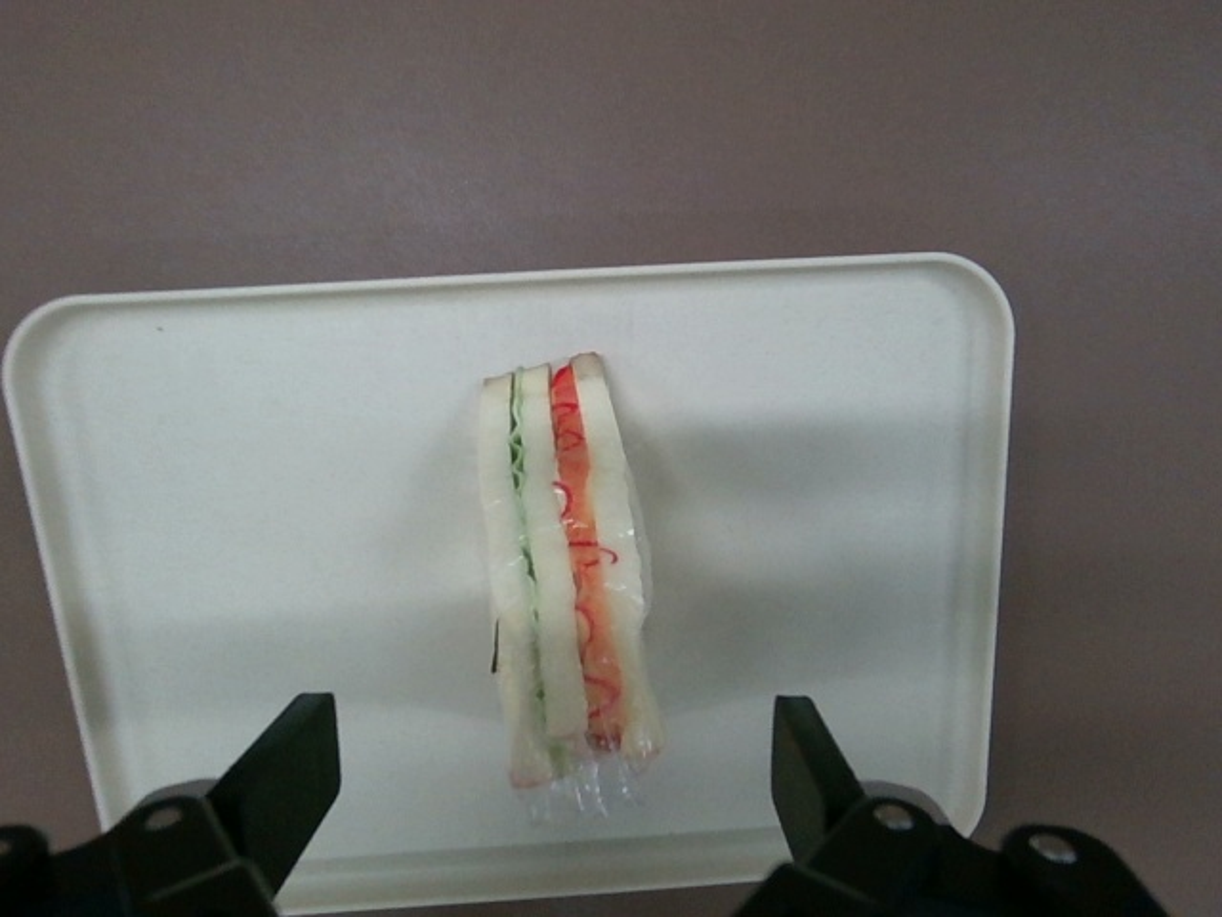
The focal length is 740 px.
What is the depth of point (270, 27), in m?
0.262
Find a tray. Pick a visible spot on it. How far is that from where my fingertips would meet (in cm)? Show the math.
Where the fingertips would meet: at (561, 706), depth ≈ 16.3 cm
Tray: at (249, 478), depth ≈ 29.2 cm
Forward = object depth − fingertip depth = 29.2 − 16.3 = 12.9 cm
Right of the fingertips ≈ -13.3 cm
Down from the fingertips ≈ -4.8 cm
Distance = √(forward² + right² + down²) = √(12.9² + (-13.3)² + (-4.8)²) = 19.1 cm
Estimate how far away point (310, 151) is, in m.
0.271
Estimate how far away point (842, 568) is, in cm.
31.0
